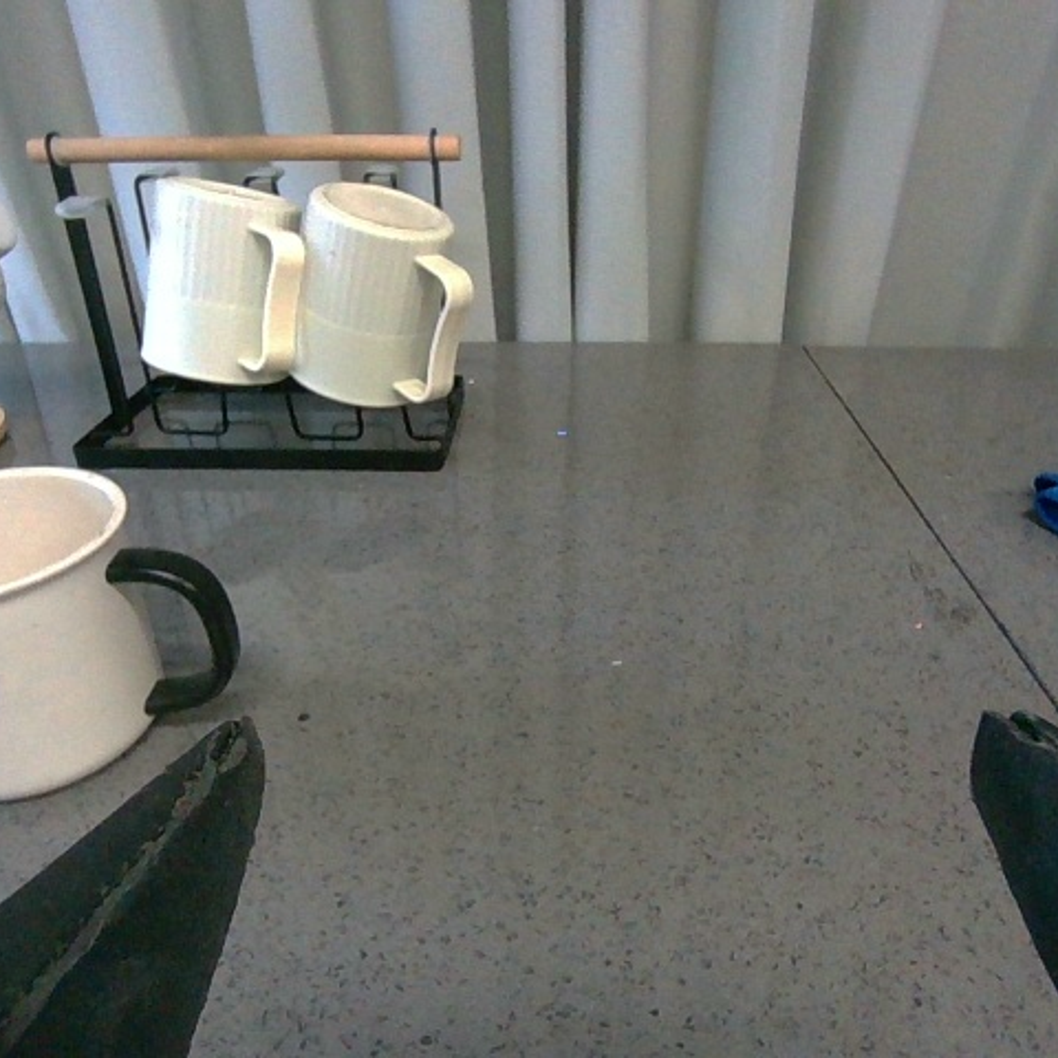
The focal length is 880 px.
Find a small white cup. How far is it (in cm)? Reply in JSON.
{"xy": [225, 247], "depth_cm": 41.9}
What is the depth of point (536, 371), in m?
0.642
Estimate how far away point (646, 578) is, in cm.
40.0
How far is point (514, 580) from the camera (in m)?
0.399
